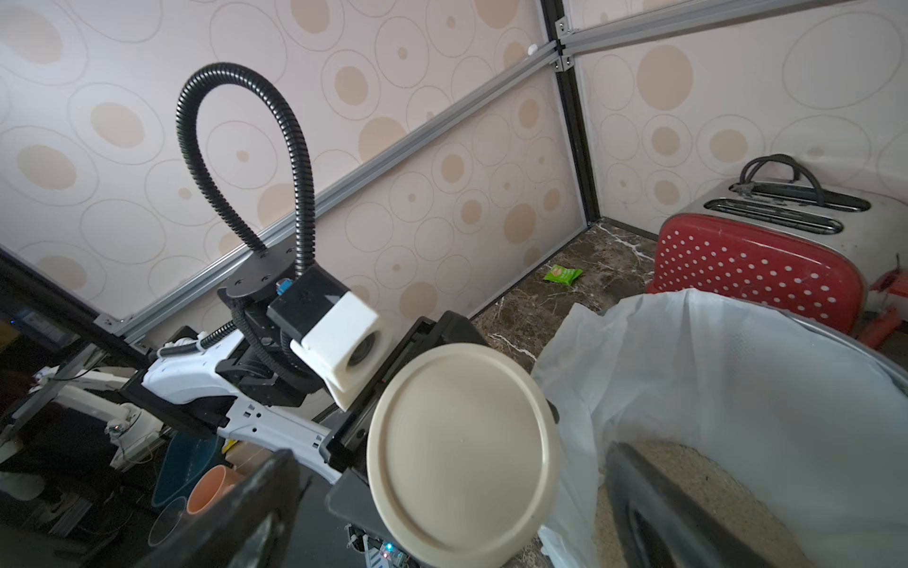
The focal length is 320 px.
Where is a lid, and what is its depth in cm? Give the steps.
Position in the image: (461, 454)
Edges: (367, 455), (558, 455)
Apparent size = 558 - 367 = 191 px
True size ≈ 7.8 cm
Distance = focal length * true size / apparent size = 320 * 7.8 / 191 = 13.1 cm
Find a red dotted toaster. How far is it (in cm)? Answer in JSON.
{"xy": [796, 255], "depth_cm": 39.4}
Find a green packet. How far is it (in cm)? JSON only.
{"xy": [563, 275], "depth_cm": 78.4}
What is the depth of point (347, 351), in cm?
13.5
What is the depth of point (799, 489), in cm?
30.5
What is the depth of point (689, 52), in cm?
51.7
